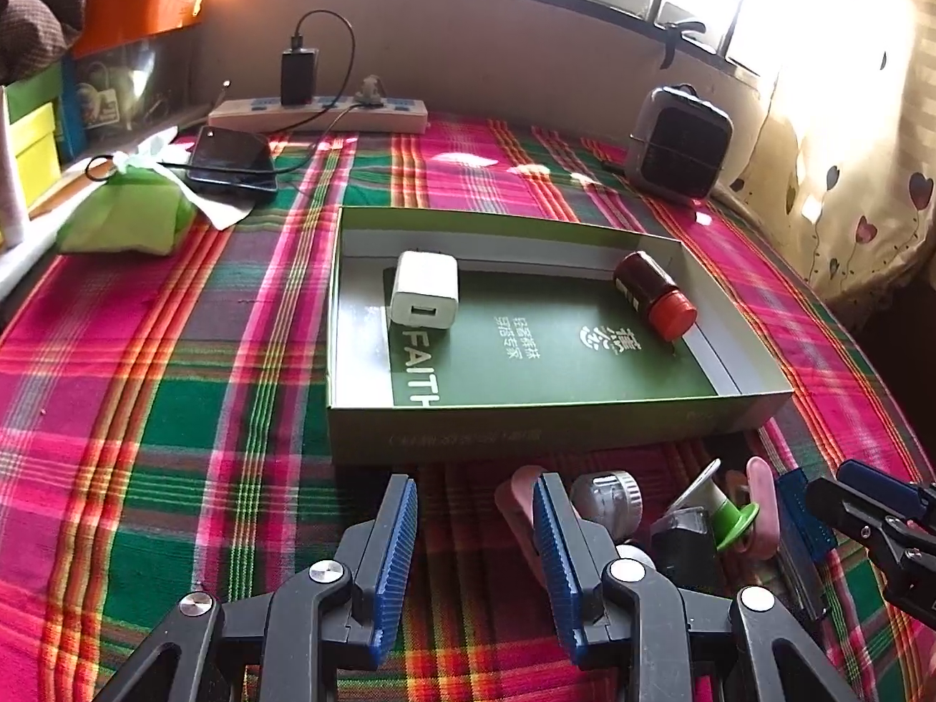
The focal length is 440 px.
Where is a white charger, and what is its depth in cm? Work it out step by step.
Location: (426, 295)
Edges: (393, 287), (458, 293)
Span in pixels = √((458 − 393)² + (293 − 287)²) = 65 px
Physical span ≈ 3.2 cm
Depth = focal length × physical span / span in pixels = 440 × 3.2 / 65 = 21.7 cm
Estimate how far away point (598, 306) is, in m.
0.268
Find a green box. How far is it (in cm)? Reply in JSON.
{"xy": [422, 418], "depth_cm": 14.8}
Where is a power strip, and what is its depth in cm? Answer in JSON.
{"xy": [263, 114], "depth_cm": 38.5}
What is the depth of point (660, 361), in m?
0.246
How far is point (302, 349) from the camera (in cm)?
20.3
